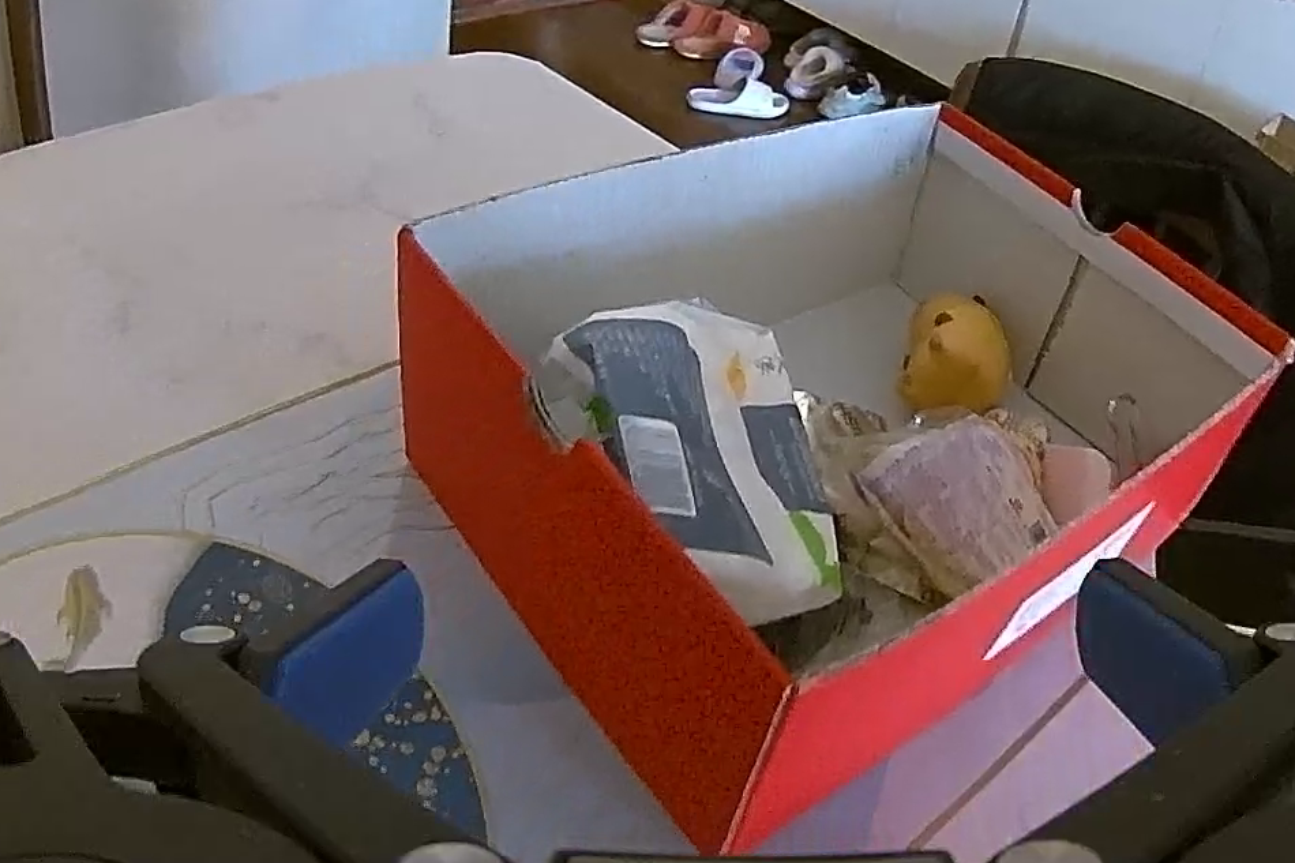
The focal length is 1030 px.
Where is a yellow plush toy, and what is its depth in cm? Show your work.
Position in the image: (954, 342)
Edges: (907, 353), (1009, 353)
Size in pixels = 1009 - 907 = 102 px
True size ≈ 4.6 cm
Depth = focal length × true size / size in pixels = 1030 × 4.6 / 102 = 46.5 cm
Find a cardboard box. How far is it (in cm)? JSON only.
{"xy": [818, 232], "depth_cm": 48.5}
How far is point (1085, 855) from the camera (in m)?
0.061
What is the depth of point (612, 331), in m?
0.325
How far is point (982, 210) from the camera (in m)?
0.486
